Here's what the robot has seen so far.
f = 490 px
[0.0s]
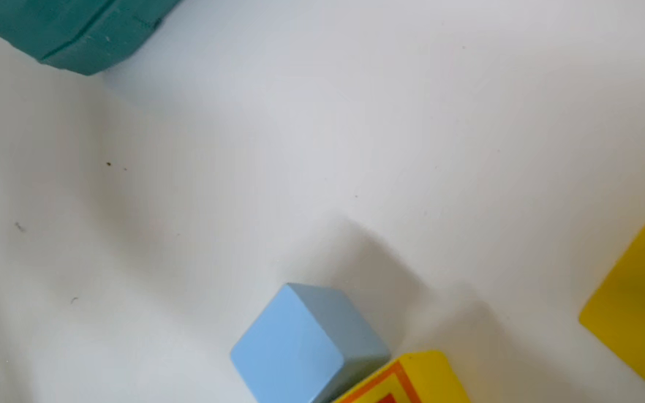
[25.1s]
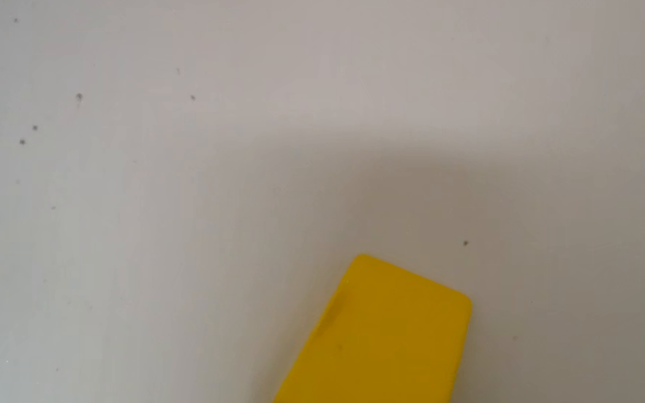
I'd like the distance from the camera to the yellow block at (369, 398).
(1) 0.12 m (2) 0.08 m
2
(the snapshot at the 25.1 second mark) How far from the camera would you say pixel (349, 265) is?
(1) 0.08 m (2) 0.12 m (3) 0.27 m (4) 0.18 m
2
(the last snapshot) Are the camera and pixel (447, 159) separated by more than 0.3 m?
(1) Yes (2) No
2
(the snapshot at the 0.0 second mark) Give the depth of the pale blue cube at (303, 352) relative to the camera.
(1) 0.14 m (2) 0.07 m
1
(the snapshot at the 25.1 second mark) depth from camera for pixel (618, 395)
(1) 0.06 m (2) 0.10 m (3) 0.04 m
2
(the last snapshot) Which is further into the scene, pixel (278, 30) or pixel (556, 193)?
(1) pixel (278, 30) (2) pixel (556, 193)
1
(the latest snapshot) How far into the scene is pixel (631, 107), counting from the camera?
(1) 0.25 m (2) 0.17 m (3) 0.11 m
3
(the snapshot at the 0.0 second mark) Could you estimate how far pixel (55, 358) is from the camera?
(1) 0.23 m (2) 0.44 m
1
